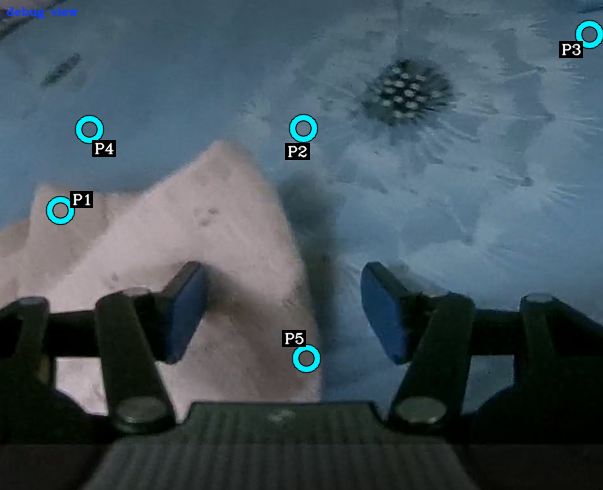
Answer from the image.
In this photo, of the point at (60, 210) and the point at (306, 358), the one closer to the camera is the point at (306, 358).
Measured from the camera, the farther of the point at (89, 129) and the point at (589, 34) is the point at (89, 129).
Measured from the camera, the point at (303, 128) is 9.2 in away.
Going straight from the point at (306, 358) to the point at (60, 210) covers 6.7 in.
